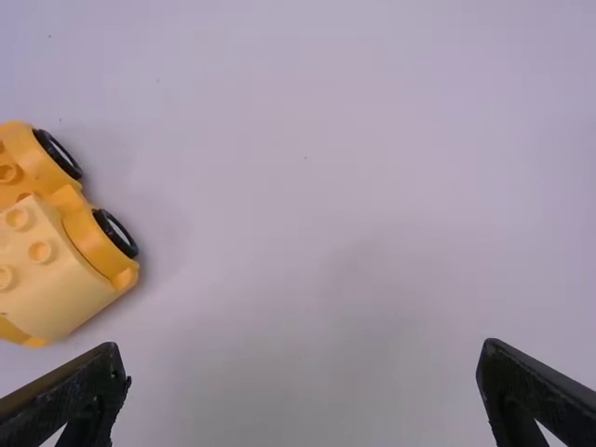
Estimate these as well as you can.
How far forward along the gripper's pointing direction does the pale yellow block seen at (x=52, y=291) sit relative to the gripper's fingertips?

4.4 cm

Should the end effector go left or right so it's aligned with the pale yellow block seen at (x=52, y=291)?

Left

